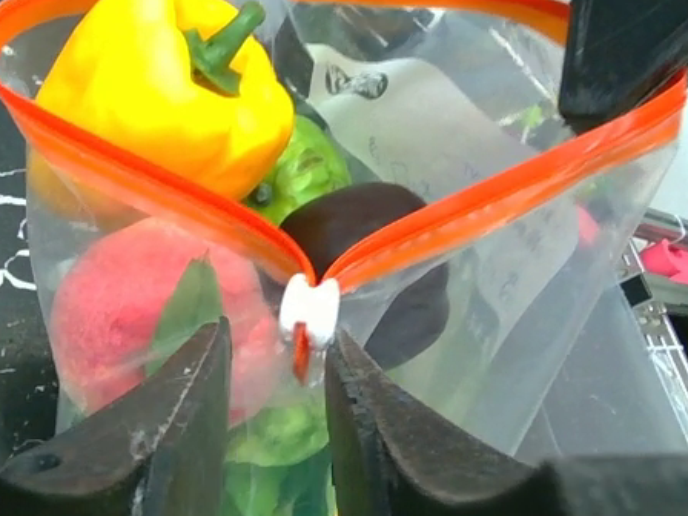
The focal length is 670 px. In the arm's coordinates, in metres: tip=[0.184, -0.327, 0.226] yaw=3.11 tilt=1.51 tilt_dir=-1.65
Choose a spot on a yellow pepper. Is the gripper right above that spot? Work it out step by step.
Yellow pepper: at (163, 80)
Where the gripper would land: (275, 346)
Offset right in the picture ≈ -0.034 m
Offset up in the picture ≈ 0.073 m
Picture right, in the arm's axes = (cos(yaw), sin(yaw)) = (cos(3.11), sin(3.11)) = (-1.000, 0.032)
Picture up, in the arm's axes = (-sin(yaw), cos(yaw)) = (-0.032, -1.000)
Move = offset right · picture right + offset up · picture up = -0.034 · (-1.000, 0.032) + 0.073 · (-0.032, -1.000) = (0.032, -0.074) m
Goal = tip + move = (0.184, -0.327) + (0.032, -0.074) = (0.216, -0.401) m
Distance to move = √(0.032² + (-0.074)²) = 0.081 m
Lined up (within 0.02 m)? 0.081 ≥ 0.02, so no
